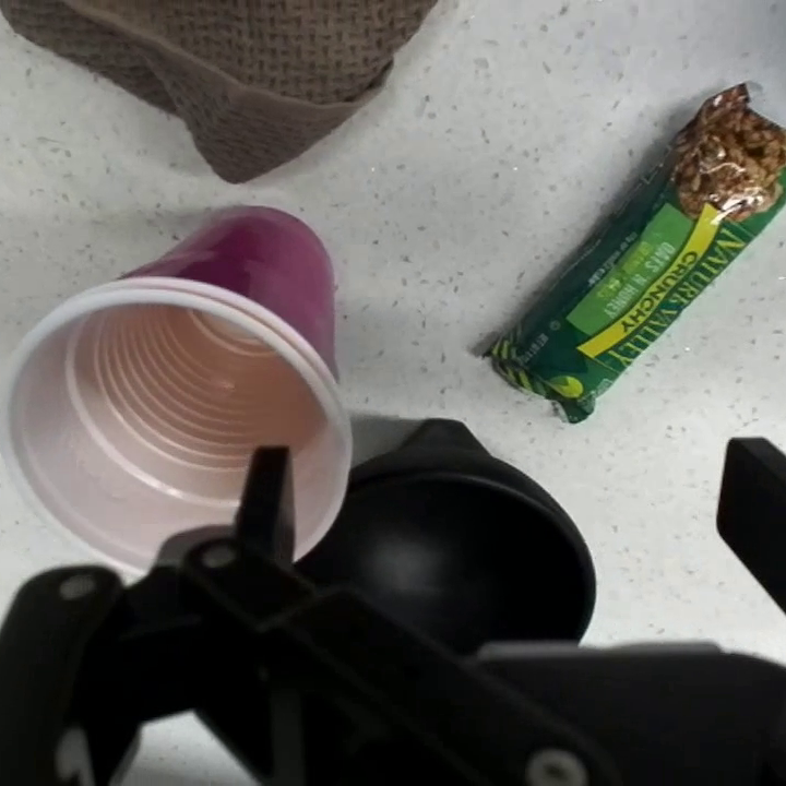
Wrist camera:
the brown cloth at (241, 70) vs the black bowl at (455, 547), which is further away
the black bowl

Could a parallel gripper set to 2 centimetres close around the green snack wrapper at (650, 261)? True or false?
false

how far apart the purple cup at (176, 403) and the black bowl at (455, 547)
approx. 14.6 centimetres

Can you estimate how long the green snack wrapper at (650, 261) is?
approx. 12.7 centimetres

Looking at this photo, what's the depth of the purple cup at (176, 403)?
approx. 25.5 centimetres

